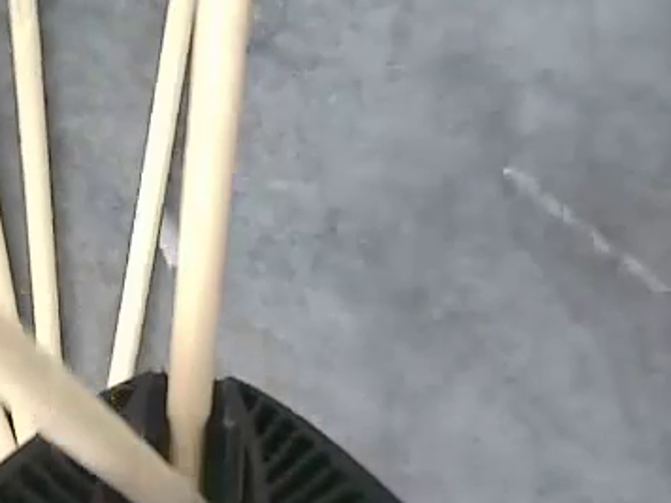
Where along the depth axis is the point at (x=123, y=91), counting from the camera? Round it. Use a full sentence. Answer: The distance from the camera to the point at (x=123, y=91) comes out to 18cm.
distance from camera to the point at (x=379, y=468)? Round it. Use a full sentence. Answer: In this image, the depth of the point at (x=379, y=468) is roughly 21cm.
I want to know how far the point at (x=630, y=360) is from the camera. Round it. Use a full sentence. Answer: In camera coordinates, the point at (x=630, y=360) has a depth of 21cm.
Camera distance of the point at (x=313, y=183)? Round it. Use a full sentence. Answer: The estimated depth of the point at (x=313, y=183) from the camera is 19cm.
Could you estimate how far the point at (x=394, y=332) is from the camera? Round it. Use a full sentence. Answer: Judging by eye, the point at (x=394, y=332) is 20cm from the camera.
What's the z-distance of the point at (x=502, y=368) from the camera? Round it. Use a full sentence. Answer: The camera is separated from the point at (x=502, y=368) by 21cm.
From the camera, how far is the point at (x=291, y=51)? Round it. Use a full sentence. Answer: Seen from the camera, the point at (x=291, y=51) lies at a depth of 18cm.
How far would I have to move to get from the point at (x=291, y=51) to the point at (x=502, y=368) in a straight line? Round it. Use a full sentence. Answer: The 3D distance between the point at (x=291, y=51) and the point at (x=502, y=368) comes to 9cm.
